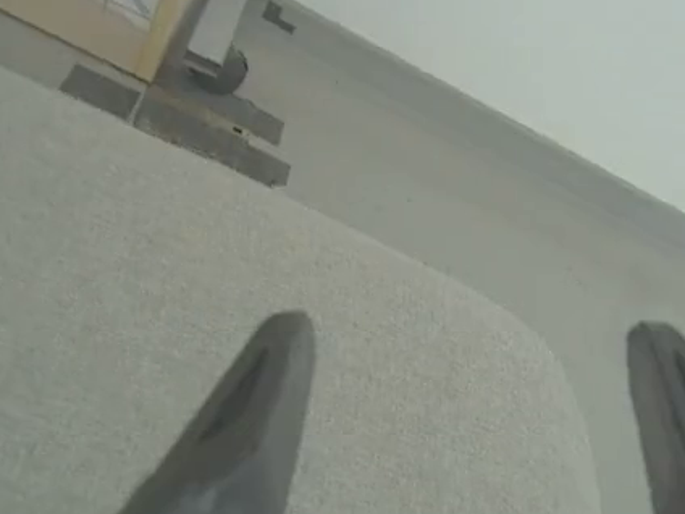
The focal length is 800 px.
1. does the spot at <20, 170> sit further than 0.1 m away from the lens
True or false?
True
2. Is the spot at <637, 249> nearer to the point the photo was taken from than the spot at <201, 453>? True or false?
False
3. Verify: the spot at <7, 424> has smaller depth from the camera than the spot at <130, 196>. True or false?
True
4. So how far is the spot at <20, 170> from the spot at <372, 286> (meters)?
Approximately 0.170 m
